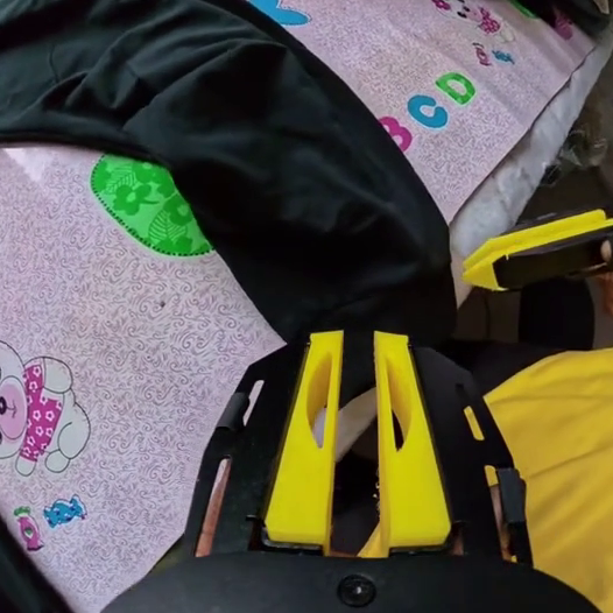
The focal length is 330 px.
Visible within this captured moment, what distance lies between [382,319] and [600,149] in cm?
207.7

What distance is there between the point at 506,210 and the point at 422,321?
0.629ft

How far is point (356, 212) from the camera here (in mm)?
246

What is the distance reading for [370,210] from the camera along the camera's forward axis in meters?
0.25

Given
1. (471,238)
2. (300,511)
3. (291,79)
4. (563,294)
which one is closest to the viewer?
(300,511)

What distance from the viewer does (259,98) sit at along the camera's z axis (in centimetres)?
22.0

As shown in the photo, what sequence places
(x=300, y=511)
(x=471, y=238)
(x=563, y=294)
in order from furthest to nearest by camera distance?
(x=563, y=294) → (x=471, y=238) → (x=300, y=511)

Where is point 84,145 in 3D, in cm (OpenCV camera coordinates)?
(-19.9, -14.6, 23.8)

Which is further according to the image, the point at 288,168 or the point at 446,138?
the point at 446,138

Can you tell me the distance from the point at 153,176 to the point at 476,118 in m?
0.36

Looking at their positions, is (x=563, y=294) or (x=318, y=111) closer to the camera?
(x=318, y=111)

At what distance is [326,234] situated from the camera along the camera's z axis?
0.25m

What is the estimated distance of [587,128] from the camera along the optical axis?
1.17 m

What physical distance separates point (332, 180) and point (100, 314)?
20.9 centimetres

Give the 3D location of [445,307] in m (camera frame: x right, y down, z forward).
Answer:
(0.132, -0.001, 0.294)

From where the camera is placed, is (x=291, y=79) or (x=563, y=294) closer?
(x=291, y=79)

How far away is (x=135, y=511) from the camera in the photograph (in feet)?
0.76

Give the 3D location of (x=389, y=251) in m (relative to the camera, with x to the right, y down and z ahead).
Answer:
(0.067, -0.046, 0.262)

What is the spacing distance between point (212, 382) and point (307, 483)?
7.78 inches

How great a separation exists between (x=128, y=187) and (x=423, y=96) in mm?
322

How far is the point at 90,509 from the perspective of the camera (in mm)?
222

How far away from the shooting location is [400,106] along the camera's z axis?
313 millimetres

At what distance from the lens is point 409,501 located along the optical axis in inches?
2.42
